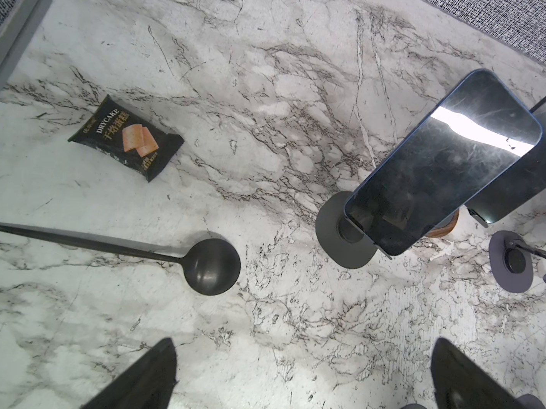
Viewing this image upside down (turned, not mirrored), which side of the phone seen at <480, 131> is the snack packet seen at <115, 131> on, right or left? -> right
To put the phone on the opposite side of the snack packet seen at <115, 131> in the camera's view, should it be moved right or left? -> left
